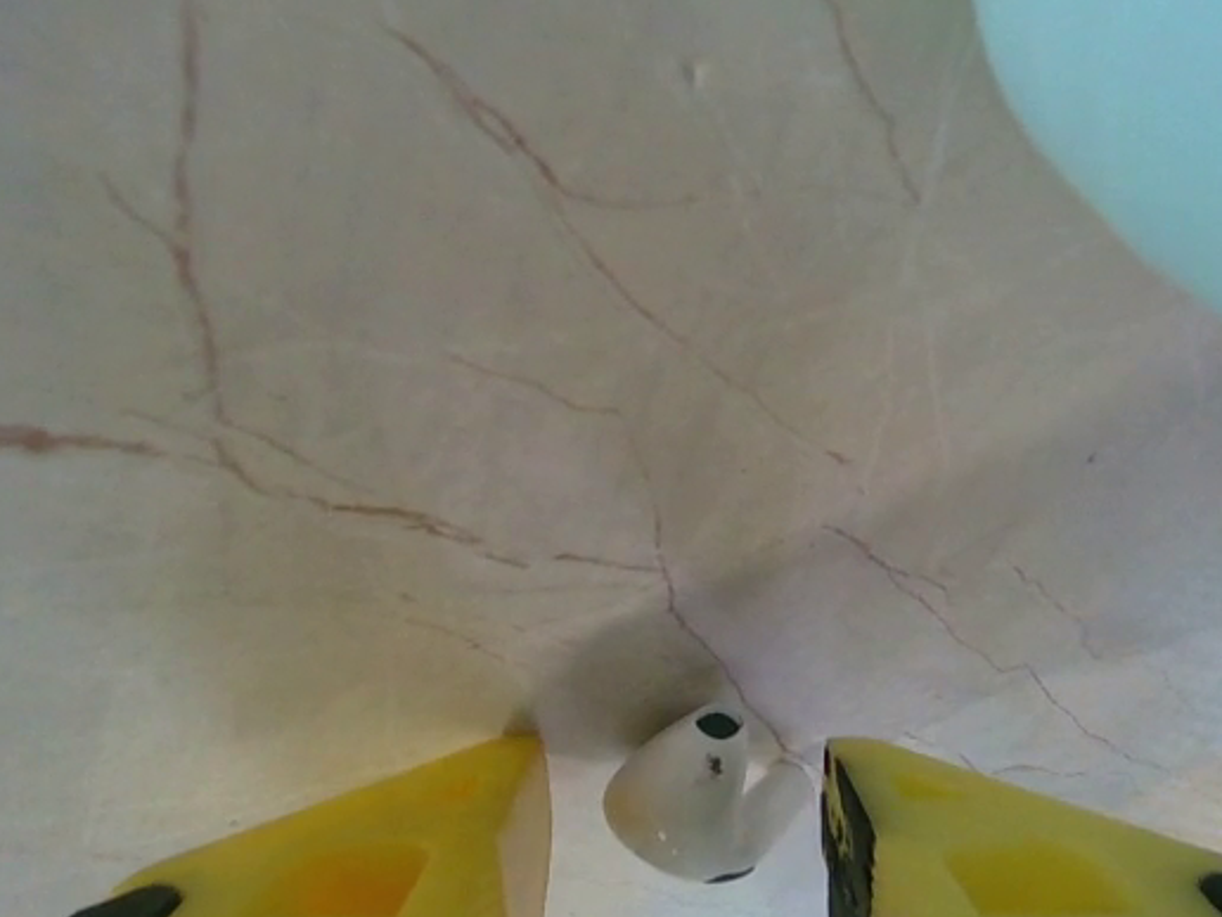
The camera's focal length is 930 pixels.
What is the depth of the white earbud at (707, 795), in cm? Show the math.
Actual size ≈ 1.4 cm
Endpoints: (648, 862), (747, 750)
Apparent size = √((747 − 648)² + (862 − 750)²) = 149 px
Depth = focal length × actual size ÷ apparent size = 930 × 1.4 ÷ 149 = 8.7 cm
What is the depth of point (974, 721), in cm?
12.4
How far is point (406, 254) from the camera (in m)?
0.05
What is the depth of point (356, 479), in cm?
5.9
